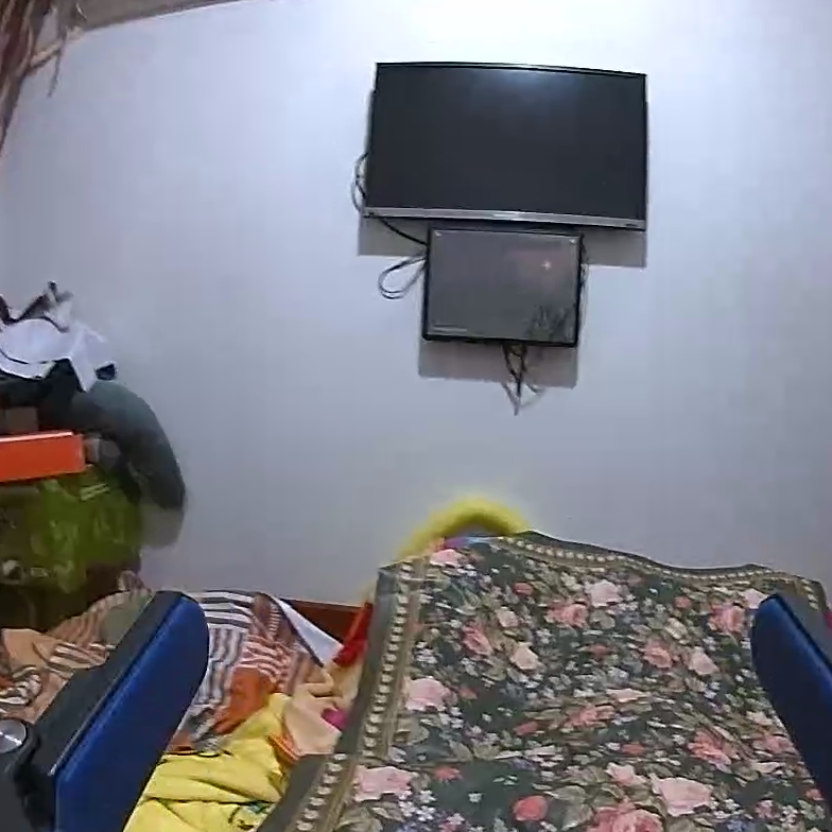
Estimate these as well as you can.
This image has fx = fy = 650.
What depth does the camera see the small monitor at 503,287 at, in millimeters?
1574mm.
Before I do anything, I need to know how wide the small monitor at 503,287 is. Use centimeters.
38cm.
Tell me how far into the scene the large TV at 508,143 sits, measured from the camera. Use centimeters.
155cm.
